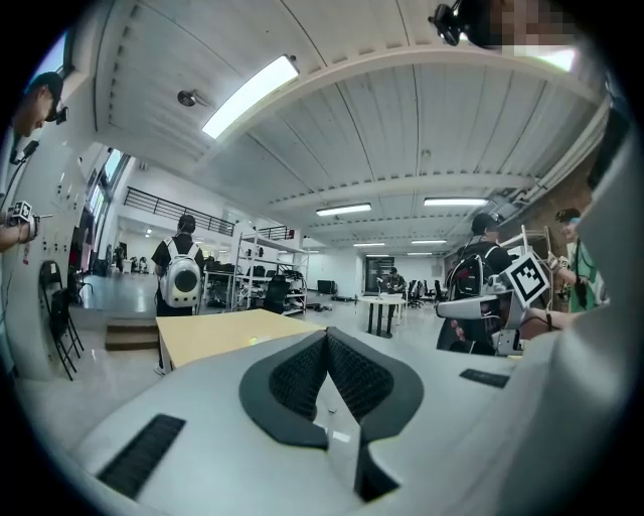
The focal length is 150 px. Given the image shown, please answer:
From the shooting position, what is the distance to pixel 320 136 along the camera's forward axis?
163.6cm

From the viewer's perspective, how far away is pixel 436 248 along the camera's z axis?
18.405 ft

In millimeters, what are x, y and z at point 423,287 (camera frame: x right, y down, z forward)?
(4337, 1357, 5892)

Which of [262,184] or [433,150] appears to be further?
[262,184]

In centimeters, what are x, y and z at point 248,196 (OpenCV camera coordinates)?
(-170.9, -137.1, 309.4)

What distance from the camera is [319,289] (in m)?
6.17

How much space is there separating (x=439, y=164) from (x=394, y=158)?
28.55 inches

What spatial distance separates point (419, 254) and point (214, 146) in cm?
732.0

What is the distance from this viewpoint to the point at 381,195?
263.7 centimetres

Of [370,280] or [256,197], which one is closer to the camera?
[256,197]

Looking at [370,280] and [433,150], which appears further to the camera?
[370,280]

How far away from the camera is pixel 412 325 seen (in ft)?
11.36

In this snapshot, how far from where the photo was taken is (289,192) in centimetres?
308.1

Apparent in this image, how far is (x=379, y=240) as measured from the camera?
18.772ft

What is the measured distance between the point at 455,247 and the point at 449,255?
44.1 cm

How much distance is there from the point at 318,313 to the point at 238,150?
4.20 metres

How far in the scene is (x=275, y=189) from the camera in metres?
2.96

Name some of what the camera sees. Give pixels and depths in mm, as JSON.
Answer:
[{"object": "table", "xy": [227, 334], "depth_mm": 807}]
